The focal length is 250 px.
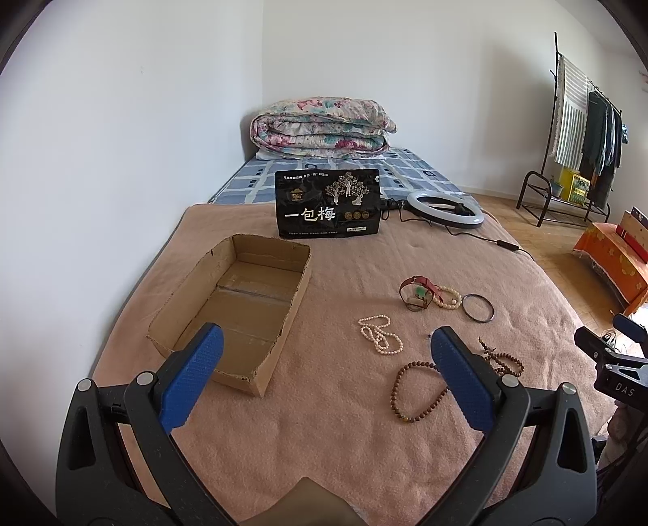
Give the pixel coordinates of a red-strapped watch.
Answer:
[417, 289]

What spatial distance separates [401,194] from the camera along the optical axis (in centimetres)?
83.7

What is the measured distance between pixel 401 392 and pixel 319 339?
0.138 meters

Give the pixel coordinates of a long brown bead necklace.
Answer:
(412, 390)

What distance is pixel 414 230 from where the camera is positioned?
613mm

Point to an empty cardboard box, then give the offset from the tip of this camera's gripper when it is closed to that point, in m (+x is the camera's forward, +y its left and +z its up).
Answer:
(239, 308), offset (0.250, 0.137, -0.051)

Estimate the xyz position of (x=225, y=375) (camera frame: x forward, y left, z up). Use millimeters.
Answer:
(230, 106, -129)

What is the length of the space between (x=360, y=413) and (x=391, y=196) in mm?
721

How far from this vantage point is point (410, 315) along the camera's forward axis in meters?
0.382

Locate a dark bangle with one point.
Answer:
[477,308]

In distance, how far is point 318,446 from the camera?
0.220 meters

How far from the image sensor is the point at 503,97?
132.2 cm

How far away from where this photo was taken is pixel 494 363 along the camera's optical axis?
0.292 m

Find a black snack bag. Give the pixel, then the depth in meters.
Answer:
(327, 204), 0.548 meters

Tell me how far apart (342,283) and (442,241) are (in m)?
0.303

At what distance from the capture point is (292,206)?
535 mm

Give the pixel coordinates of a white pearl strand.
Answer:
(379, 333)

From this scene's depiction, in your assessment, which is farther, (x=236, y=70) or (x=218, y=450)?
(x=236, y=70)

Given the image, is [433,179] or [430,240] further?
[433,179]

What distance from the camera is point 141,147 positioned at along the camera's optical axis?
1.322 feet

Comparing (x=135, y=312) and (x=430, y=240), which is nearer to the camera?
(x=135, y=312)

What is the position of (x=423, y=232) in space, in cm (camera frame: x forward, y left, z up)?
(60.5, -25.4, 5.9)

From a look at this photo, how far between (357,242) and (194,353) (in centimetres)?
49.8
